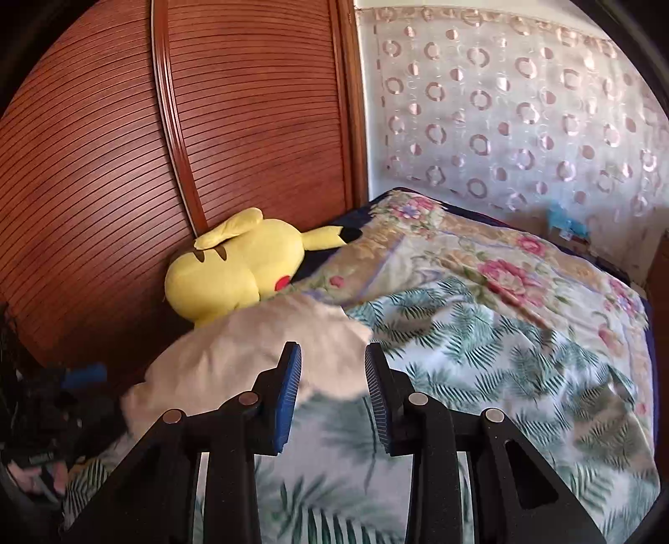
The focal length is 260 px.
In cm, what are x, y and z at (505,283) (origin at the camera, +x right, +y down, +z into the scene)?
(53.9, -1.1, 68.0)

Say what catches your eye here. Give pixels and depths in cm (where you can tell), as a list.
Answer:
- garment [251, 347]
- floral quilt [502, 260]: 77.7 cm
- yellow plush toy [238, 264]: 53.3 cm
- slatted wooden wardrobe door [105, 168]

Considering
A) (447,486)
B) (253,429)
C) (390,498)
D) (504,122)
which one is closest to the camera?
(447,486)

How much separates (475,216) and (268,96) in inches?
37.36

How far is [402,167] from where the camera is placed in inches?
67.32

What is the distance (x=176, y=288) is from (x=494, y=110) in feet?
5.755

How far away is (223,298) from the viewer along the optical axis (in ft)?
1.622

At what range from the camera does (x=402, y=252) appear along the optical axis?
2.712ft

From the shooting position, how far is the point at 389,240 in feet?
2.854

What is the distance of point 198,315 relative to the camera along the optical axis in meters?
0.480

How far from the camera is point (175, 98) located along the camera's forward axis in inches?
15.99

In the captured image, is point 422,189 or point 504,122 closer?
point 504,122

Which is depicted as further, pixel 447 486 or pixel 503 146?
pixel 503 146

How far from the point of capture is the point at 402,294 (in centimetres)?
62.6

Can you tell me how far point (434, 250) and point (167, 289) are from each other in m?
0.808

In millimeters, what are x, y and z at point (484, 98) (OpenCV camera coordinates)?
(912, -1123, 1042)

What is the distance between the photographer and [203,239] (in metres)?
0.547

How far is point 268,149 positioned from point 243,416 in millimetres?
783
